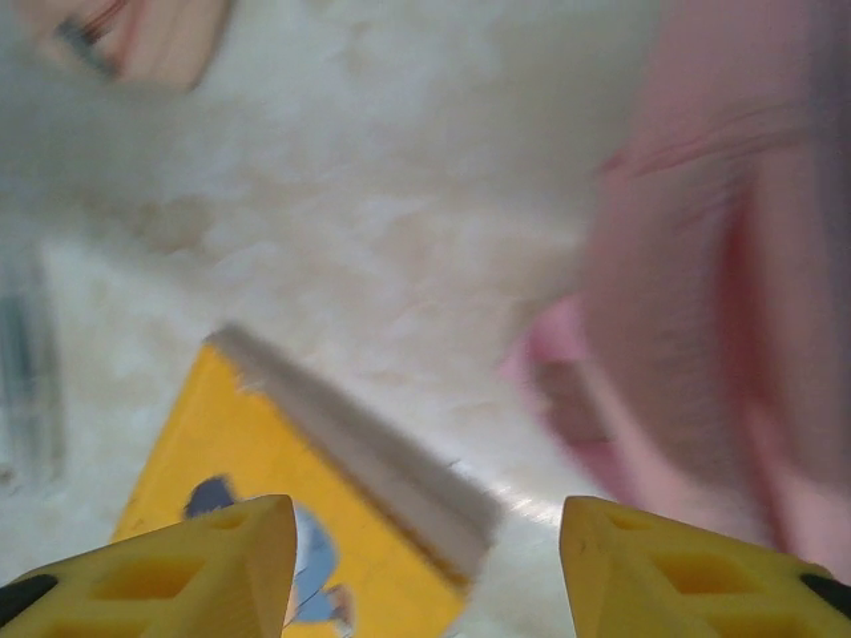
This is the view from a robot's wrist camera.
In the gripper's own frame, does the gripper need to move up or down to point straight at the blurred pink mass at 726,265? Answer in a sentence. The gripper should go up.
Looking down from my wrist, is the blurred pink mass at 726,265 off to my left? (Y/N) N
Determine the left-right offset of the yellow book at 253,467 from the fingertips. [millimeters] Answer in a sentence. That's 70 mm left.
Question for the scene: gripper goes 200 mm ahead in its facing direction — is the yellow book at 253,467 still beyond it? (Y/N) N
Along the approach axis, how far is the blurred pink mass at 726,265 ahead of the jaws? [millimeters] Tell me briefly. 32 mm or so.
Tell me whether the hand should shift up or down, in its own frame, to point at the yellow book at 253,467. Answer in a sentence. Shift down.
